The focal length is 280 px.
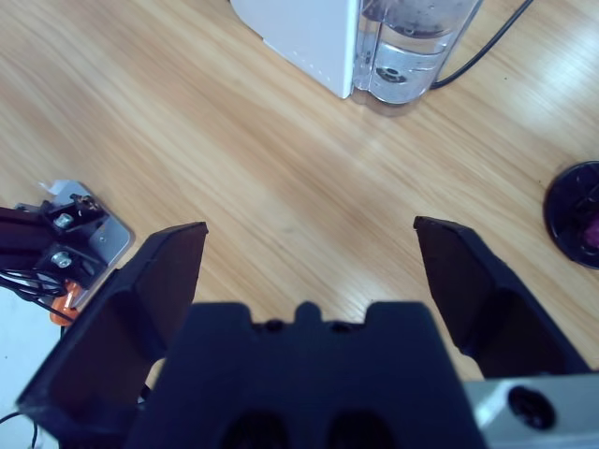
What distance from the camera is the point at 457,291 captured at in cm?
9.1

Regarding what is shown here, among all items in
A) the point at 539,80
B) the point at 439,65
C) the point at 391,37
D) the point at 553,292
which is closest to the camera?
the point at 391,37

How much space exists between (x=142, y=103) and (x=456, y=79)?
0.37 m

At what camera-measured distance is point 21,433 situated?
0.31m

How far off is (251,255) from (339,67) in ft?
0.68

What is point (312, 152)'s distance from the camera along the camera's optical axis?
31.1 cm

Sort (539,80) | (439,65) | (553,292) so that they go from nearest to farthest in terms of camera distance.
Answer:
1. (439,65)
2. (553,292)
3. (539,80)

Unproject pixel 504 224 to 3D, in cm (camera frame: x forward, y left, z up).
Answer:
(28.5, -20.2, 1.3)

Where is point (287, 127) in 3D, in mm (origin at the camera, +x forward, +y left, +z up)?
(317, 22, 126)

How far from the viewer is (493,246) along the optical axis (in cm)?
28.4

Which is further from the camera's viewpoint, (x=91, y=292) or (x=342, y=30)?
(x=91, y=292)

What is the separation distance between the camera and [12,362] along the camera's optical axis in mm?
320

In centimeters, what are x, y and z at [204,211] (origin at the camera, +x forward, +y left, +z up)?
(31.4, 11.6, 2.9)

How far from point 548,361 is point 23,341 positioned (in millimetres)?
482

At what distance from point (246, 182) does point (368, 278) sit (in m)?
0.17

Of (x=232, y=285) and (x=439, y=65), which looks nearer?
(x=439, y=65)

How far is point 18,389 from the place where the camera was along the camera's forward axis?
316 millimetres

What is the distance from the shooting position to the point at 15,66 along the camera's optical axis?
0.36 m

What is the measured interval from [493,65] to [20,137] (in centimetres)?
58.5

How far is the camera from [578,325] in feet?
0.88

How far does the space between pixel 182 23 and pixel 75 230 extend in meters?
0.28

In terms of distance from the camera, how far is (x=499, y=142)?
0.29 m
